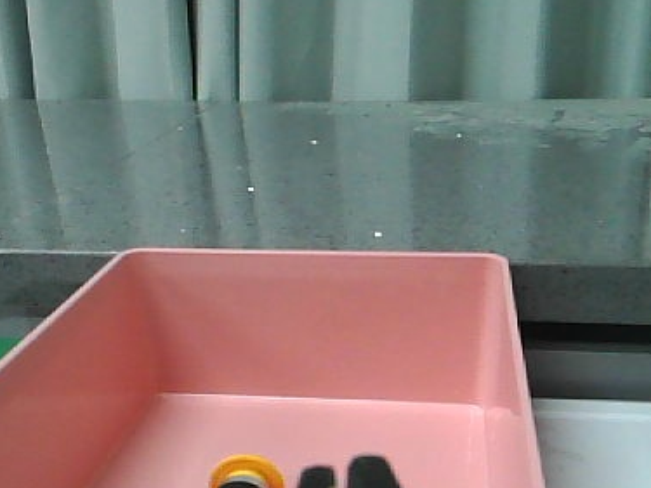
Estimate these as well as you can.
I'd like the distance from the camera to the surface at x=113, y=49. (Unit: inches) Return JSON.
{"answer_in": 41.3}
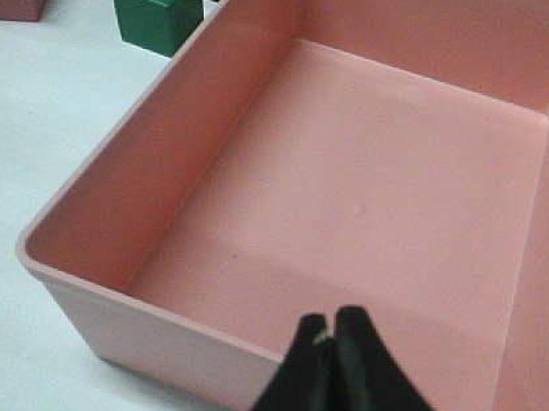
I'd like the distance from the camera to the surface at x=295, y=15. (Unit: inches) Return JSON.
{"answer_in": 19.9}
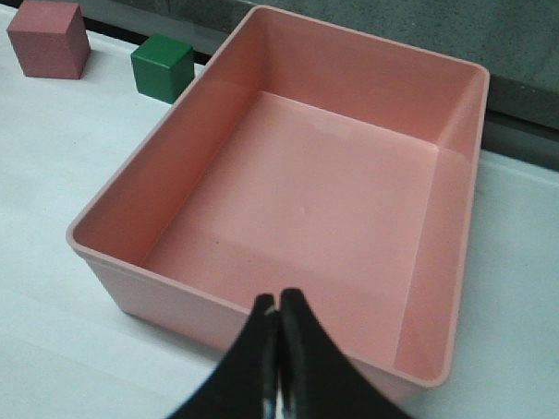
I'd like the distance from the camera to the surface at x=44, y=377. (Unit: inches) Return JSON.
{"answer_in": 12.7}
